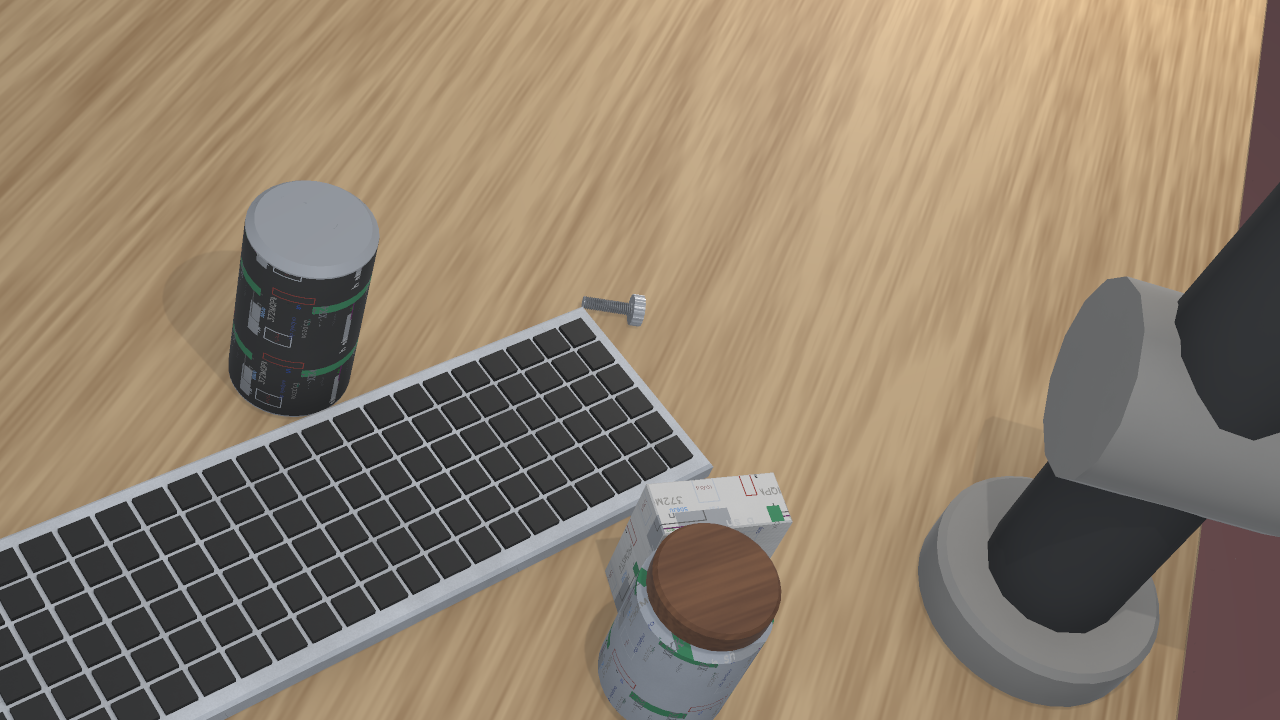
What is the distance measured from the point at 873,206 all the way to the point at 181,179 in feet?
1.513

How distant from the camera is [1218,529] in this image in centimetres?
225.9

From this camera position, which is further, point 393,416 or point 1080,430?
point 393,416

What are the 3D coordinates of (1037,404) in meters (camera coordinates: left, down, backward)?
(-0.255, 0.029, -1.024)

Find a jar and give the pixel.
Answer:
(689, 625)

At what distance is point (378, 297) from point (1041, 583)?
407 millimetres

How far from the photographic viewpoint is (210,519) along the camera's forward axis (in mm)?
791

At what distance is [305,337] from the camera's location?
80.8cm

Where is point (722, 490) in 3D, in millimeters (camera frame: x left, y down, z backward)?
(-42, 66, -802)

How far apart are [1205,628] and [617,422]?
1493 mm

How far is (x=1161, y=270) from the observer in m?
1.144

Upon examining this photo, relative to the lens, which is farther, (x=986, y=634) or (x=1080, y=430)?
(x=986, y=634)

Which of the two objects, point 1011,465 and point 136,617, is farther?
point 1011,465

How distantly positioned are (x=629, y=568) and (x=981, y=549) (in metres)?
0.207

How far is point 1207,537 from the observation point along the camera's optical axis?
224.3cm

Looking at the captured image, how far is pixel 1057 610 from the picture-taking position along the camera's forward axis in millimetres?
854

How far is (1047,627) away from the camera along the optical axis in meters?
0.866

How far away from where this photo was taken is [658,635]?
742 millimetres

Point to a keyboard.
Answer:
(329, 531)
